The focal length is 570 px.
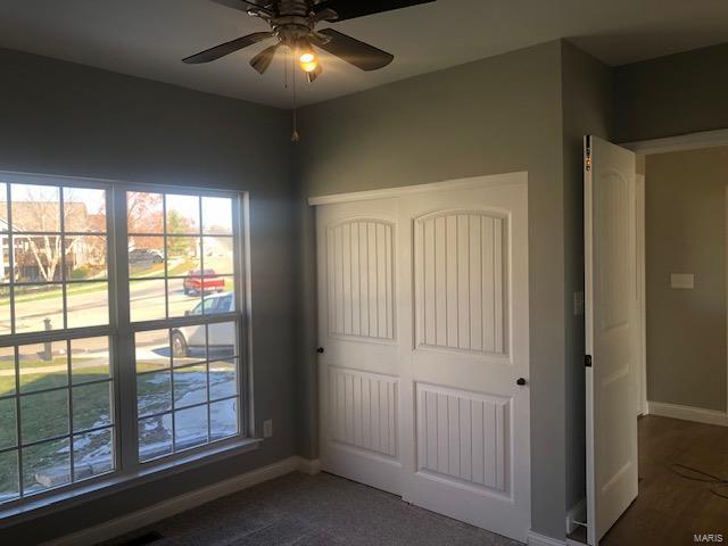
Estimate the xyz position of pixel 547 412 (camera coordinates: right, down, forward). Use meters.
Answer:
(0.94, 0.71, 2.90)

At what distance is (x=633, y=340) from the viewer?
10.9 ft

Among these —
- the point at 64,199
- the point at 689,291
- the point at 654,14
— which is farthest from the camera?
the point at 689,291

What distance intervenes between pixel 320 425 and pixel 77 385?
167 cm

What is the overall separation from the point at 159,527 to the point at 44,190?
2.00 m

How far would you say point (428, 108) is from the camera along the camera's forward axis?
335 centimetres

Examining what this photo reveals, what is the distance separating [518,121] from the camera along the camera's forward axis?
2982 mm

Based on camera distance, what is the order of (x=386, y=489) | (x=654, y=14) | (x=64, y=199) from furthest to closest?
1. (x=386, y=489)
2. (x=64, y=199)
3. (x=654, y=14)

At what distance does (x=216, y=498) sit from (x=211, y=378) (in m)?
0.77

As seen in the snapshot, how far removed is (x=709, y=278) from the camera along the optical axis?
4.78m

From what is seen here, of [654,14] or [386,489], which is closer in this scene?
[654,14]

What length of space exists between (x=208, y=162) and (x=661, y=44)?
8.72 feet

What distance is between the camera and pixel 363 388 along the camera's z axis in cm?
381

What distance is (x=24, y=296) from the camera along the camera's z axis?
9.62ft

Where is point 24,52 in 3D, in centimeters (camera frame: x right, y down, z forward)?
(-170, -110, 284)

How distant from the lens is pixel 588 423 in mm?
2805

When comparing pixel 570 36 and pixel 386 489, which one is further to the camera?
pixel 386 489

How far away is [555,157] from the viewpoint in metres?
2.84

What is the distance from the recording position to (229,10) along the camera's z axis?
2.38 metres

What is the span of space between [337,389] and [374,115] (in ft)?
6.17

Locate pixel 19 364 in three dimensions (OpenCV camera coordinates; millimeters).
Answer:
(-1764, 469, 2906)

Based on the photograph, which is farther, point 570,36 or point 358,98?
point 358,98

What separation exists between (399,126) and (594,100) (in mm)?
1109
